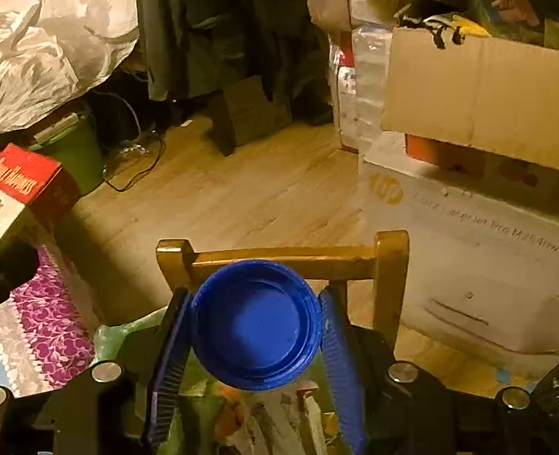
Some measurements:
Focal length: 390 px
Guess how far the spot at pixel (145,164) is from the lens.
151.9 centimetres
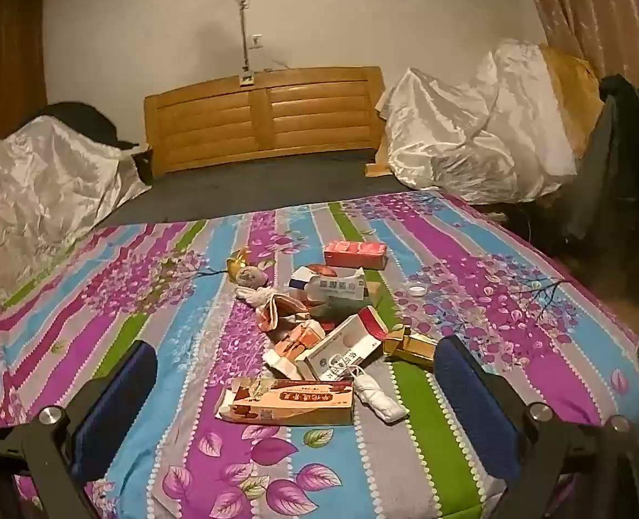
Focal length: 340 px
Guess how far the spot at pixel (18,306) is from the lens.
62.5 centimetres
